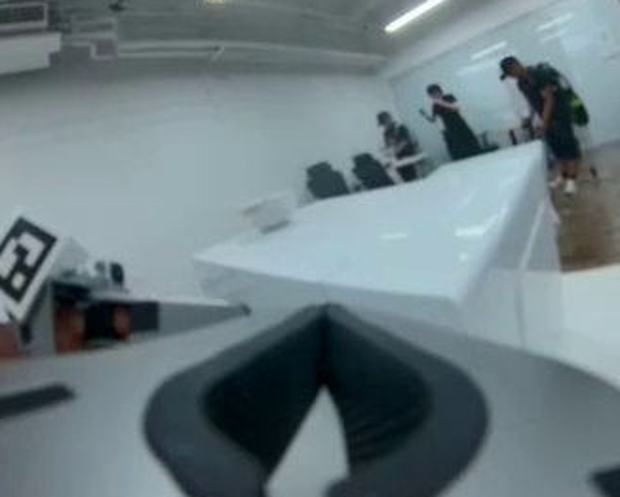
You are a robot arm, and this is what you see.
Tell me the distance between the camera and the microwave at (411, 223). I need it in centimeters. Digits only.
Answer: 25.4
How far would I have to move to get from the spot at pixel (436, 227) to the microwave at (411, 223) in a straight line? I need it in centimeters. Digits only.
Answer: 3.6
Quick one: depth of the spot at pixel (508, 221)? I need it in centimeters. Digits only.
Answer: 17.1
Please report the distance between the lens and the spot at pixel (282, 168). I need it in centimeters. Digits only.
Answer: 377.1
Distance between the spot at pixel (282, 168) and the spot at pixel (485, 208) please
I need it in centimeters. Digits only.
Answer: 374.9
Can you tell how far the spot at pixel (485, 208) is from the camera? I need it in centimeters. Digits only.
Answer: 21.0
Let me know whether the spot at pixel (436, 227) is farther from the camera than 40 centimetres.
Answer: No.
